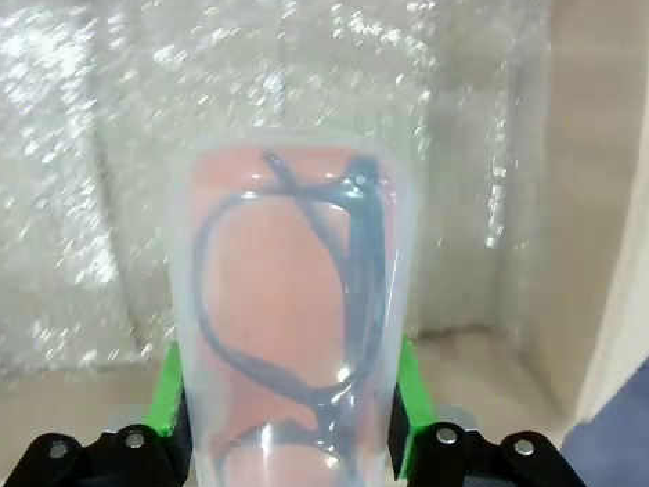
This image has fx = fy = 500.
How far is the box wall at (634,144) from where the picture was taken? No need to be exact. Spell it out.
One hundred sixty-eight millimetres
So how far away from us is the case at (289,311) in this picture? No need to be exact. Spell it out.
One hundred twenty-four millimetres
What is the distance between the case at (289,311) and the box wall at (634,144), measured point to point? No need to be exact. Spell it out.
One hundred forty-nine millimetres
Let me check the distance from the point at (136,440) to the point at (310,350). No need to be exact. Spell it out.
Fifty millimetres
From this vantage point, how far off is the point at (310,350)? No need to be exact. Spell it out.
One hundred twenty-seven millimetres
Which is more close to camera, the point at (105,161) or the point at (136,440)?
The point at (136,440)
